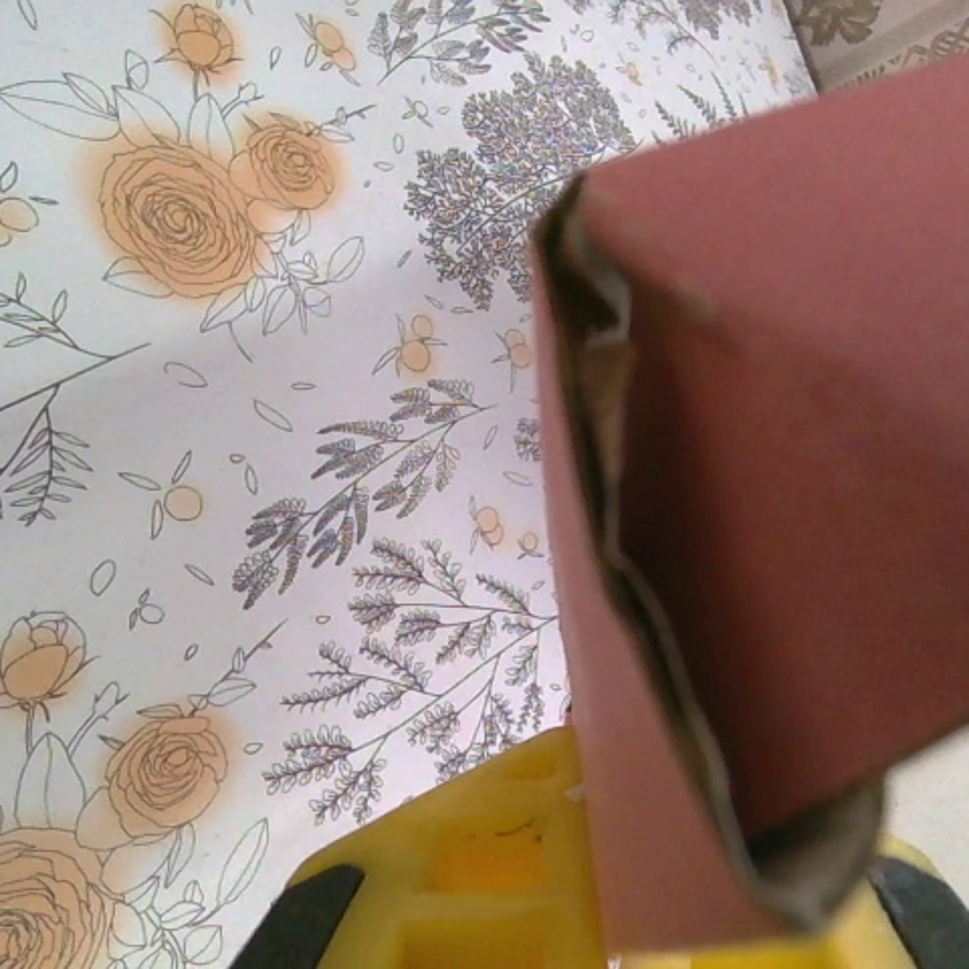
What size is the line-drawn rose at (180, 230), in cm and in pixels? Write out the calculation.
Real span ≈ 4.1 cm
Opposite edges: (155, 146), (199, 294)
Span in the image = √((199 − 155)² + (294 − 146)²) = 154 px
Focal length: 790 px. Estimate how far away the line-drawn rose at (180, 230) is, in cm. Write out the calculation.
Distance = focal length × real span / span in the image = 790 × 4.1 / 154 = 21.0 cm
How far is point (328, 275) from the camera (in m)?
0.24
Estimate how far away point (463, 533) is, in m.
0.26
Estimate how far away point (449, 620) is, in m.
0.25
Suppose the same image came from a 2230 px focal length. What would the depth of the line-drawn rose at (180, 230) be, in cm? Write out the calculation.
Distance = focal length × real span / span in the image = 2230 × 4.1 / 154 = 59.4 cm
